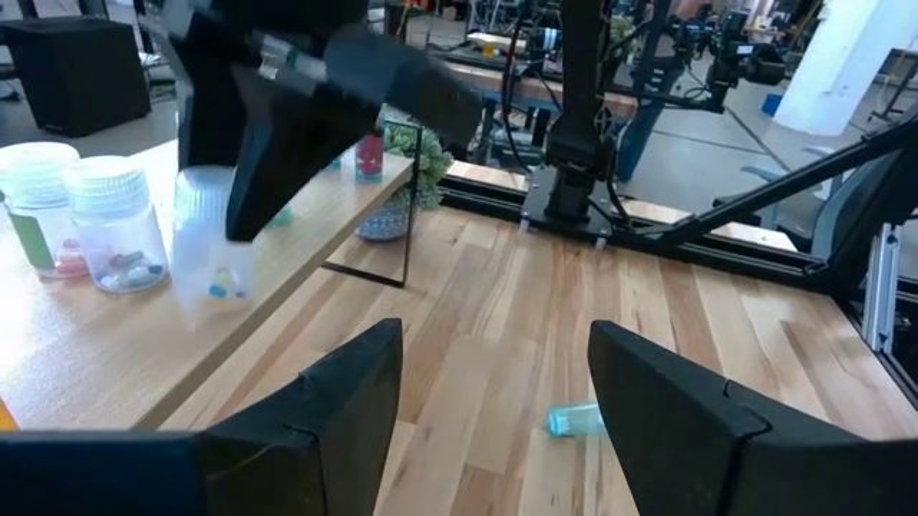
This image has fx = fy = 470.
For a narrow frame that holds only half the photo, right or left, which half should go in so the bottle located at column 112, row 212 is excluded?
right
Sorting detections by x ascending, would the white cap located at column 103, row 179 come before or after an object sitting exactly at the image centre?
before
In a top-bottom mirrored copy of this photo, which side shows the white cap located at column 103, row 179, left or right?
left
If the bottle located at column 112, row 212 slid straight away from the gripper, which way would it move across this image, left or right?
left
